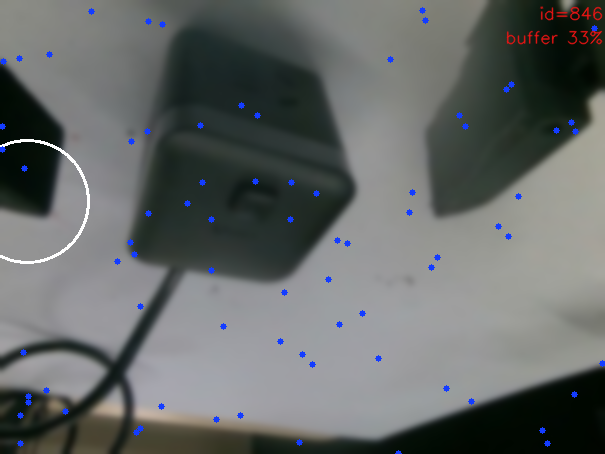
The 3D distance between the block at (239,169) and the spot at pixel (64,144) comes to 0.096m.
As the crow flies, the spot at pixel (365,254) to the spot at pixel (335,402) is 0.280m.
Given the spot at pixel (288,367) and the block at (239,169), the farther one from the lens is the spot at pixel (288,367).
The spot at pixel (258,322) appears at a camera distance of 0.295m.
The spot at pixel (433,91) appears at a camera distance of 0.167m.
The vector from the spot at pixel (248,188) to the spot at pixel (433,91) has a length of 0.097m.
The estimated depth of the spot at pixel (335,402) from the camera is 0.462m.
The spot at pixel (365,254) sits 0.247m from the camera.
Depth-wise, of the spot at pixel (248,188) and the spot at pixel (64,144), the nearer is the spot at pixel (248,188).
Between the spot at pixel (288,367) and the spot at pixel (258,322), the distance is 0.095m.
